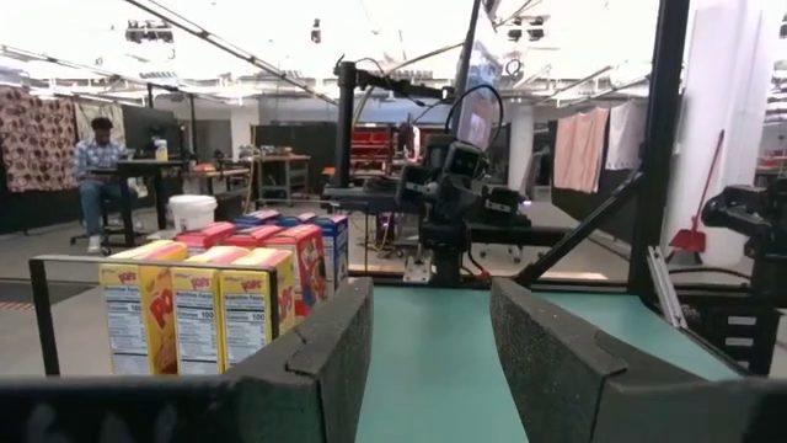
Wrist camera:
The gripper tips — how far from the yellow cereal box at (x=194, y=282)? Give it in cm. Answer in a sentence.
Measured from the fingertips, the yellow cereal box at (x=194, y=282) is 29.3cm away.
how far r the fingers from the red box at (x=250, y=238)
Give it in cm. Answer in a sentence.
Measured at the fingertips, my distance to the red box at (x=250, y=238) is 39.2cm.
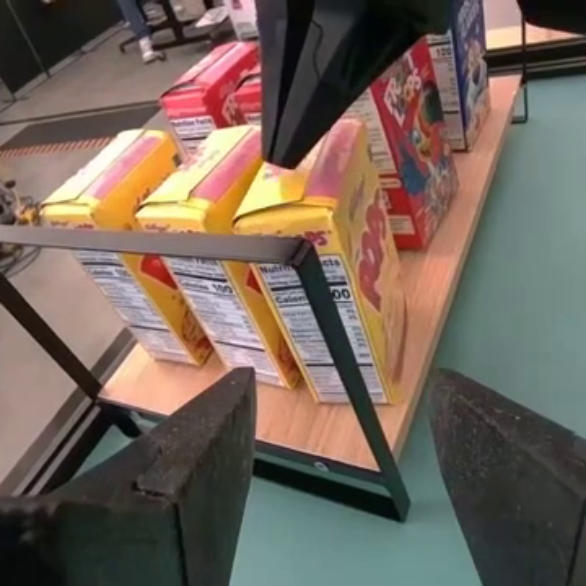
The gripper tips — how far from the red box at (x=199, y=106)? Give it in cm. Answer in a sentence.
Measured from the fingertips, the red box at (x=199, y=106) is 27.5cm away.
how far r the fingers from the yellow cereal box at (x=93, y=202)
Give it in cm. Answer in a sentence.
Measured at the fingertips, my distance to the yellow cereal box at (x=93, y=202) is 19.0cm.
